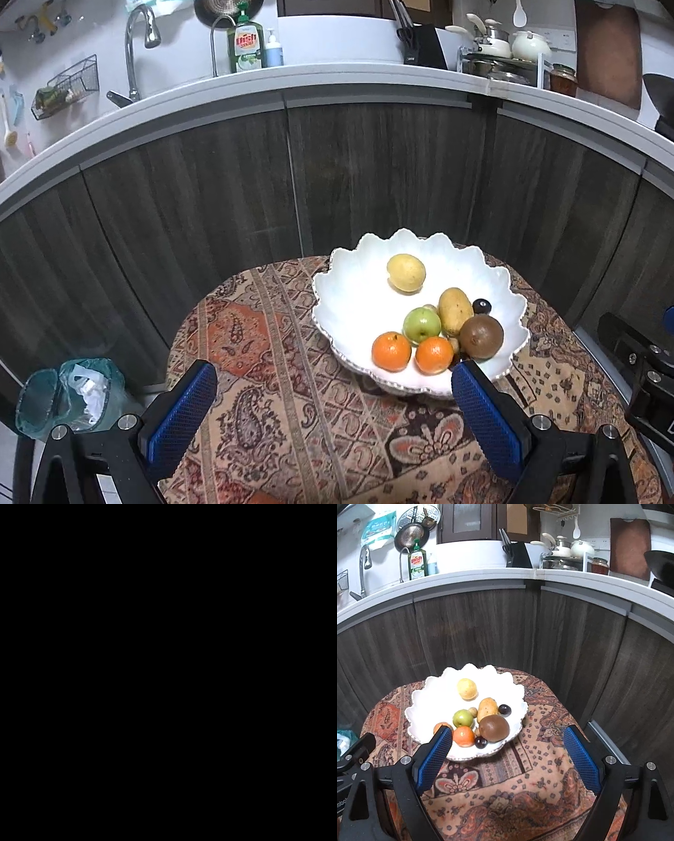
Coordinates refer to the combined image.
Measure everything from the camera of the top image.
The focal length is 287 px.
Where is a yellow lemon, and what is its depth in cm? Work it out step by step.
Pixel: (406, 272)
Edges: (406, 253), (406, 294)
Size in the image = 294 - 253 = 41 px
Actual size: about 5.9 cm
Distance = focal length * actual size / size in the image = 287 * 5.9 / 41 = 41.3 cm
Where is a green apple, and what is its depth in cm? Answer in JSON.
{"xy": [422, 324], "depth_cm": 33.0}
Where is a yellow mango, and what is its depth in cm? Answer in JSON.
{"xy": [455, 310], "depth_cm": 35.0}
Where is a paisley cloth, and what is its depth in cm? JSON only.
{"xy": [291, 430], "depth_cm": 27.8}
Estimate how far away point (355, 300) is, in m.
0.403
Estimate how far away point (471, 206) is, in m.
0.655
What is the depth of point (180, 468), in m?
0.229
